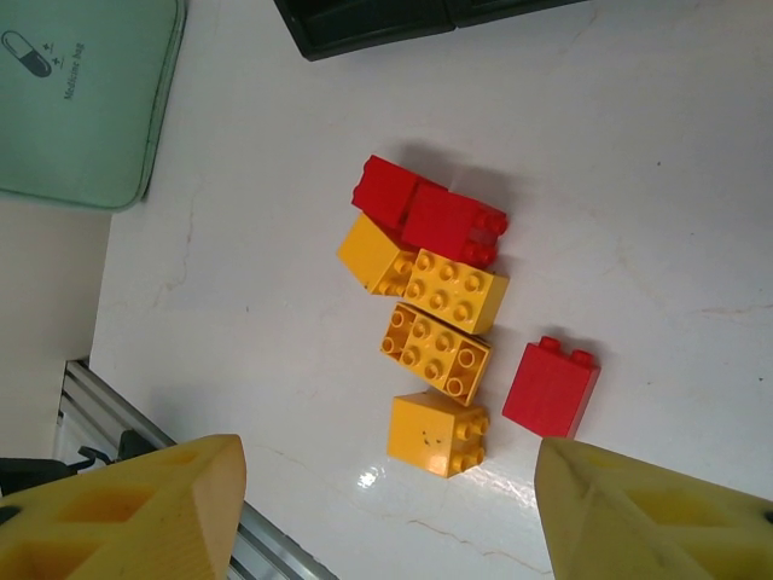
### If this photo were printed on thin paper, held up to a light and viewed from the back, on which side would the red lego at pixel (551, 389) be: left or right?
left

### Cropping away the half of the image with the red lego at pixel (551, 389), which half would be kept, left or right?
left

